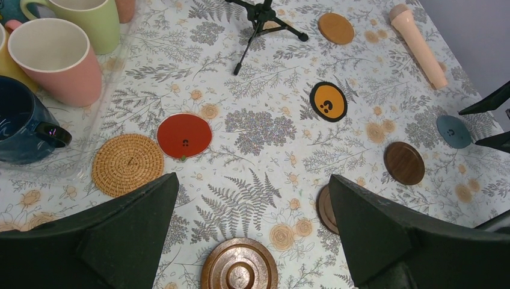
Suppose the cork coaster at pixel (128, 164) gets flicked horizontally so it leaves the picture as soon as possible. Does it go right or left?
Left.
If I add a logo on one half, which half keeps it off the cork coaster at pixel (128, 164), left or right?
Right.
